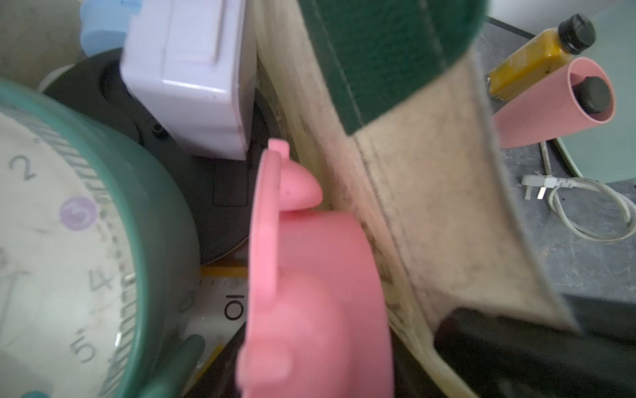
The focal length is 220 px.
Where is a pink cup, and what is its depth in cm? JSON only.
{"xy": [544, 115], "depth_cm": 27.7}
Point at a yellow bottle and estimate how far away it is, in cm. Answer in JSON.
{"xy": [551, 50], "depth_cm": 28.7}
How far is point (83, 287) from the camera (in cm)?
6.9
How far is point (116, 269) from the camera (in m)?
0.068
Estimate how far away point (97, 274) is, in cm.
6.9
